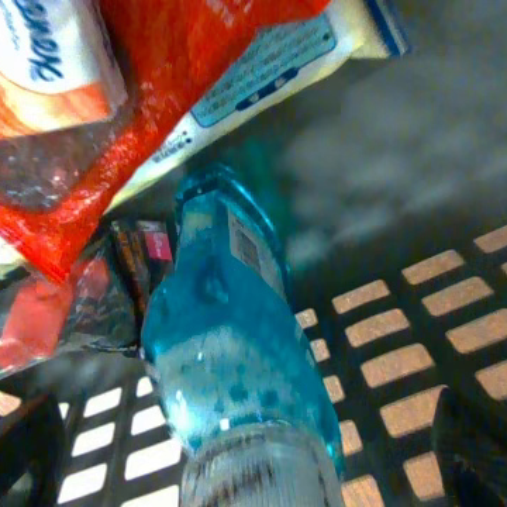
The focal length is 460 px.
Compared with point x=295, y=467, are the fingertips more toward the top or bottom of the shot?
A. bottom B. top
B.
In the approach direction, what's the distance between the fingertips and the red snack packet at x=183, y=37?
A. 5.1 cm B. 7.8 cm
B.
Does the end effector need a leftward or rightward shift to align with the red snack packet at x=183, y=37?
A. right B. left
B.
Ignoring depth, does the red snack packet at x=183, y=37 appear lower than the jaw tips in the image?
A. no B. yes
A.
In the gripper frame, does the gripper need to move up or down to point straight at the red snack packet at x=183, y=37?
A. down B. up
B.
